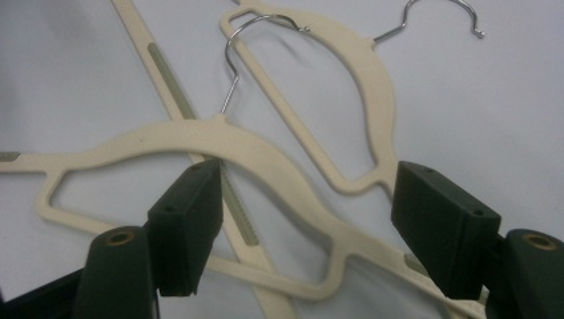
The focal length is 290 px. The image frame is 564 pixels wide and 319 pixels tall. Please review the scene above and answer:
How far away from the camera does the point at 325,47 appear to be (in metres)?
0.19

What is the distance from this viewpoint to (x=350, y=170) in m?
0.15

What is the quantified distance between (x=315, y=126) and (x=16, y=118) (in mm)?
179

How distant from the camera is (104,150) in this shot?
0.519 feet

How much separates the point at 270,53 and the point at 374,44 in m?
0.07

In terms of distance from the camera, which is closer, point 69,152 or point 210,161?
point 210,161

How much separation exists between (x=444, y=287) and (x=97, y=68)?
0.717 feet

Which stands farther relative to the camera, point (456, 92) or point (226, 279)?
point (456, 92)

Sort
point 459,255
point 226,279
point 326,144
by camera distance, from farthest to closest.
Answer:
point 326,144
point 226,279
point 459,255

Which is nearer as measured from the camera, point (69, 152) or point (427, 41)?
point (69, 152)

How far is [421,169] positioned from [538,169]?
0.342 feet

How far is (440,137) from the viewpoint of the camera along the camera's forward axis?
0.510 ft

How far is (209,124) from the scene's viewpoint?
155mm

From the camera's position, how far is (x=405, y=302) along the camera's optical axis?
12.2 centimetres

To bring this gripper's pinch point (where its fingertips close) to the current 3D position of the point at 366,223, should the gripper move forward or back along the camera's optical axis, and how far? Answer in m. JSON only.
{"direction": "forward", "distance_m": 0.025}

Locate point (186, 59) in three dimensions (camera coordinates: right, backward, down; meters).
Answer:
(-0.062, -0.188, -0.065)

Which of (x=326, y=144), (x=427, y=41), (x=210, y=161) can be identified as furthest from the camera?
(x=427, y=41)

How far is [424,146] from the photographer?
153mm

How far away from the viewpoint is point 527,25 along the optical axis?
7.46 inches

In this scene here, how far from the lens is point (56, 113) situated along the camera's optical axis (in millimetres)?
173

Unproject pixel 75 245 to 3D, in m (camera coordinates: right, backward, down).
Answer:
(-0.100, -0.139, 0.042)

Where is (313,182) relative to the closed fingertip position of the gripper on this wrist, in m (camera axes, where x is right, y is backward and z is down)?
(0.007, -0.035, 0.005)

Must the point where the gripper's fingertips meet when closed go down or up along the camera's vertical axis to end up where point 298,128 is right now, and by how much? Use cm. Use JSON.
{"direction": "up", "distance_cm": 2.4}

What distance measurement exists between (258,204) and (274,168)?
2.0 centimetres

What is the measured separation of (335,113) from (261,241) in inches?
3.21

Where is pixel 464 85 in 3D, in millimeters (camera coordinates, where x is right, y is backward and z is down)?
(109, -170, -44)

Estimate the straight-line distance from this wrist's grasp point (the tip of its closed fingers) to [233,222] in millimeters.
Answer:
47
